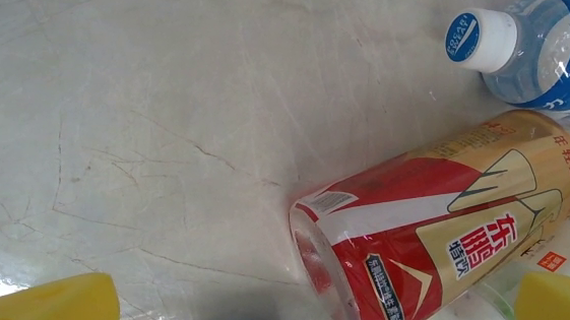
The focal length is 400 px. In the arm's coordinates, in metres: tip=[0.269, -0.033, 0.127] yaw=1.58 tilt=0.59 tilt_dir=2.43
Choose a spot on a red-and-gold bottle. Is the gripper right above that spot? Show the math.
Red-and-gold bottle: pixel (431, 222)
Going straight down, the gripper lands at: (223, 210)
Offset right in the image ~ 0.072 m
Offset up in the image ~ 0.000 m
Image right, in the arm's axes = (cos(yaw), sin(yaw)) = (cos(1.58), sin(1.58)) = (-0.009, 1.000)
Image up, in the arm's axes = (-sin(yaw), cos(yaw)) = (-1.000, -0.009)
Move = offset right * image right + offset up * image up = 0.072 * (-0.009, 1.000) + 0.000 * (-1.000, -0.009) = (-0.001, 0.072) m
Target = tip + move = (0.269, -0.033) + (-0.001, 0.072) = (0.268, 0.039) m
Length of the move = sqrt((-0.001)**2 + 0.072**2) = 0.072 m
Lined up (within 0.02 m)? 0.072 >= 0.02, so no
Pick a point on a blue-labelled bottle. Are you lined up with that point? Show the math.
Blue-labelled bottle: pixel (553, 50)
Going straight down, the gripper lands at: (223, 210)
Offset right in the image ~ 0.149 m
Offset up in the image ~ 0.077 m
Image right, in the arm's axes = (cos(yaw), sin(yaw)) = (cos(1.58), sin(1.58)) = (-0.009, 1.000)
Image up, in the arm's axes = (-sin(yaw), cos(yaw)) = (-1.000, -0.009)
Move = offset right * image right + offset up * image up = 0.149 * (-0.009, 1.000) + 0.077 * (-1.000, -0.009) = (-0.078, 0.148) m
Target = tip + move = (0.269, -0.033) + (-0.078, 0.148) = (0.191, 0.115) m
Length of the move = sqrt((-0.078)**2 + 0.148**2) = 0.167 m
Lined up (within 0.02 m)? 0.167 >= 0.02, so no
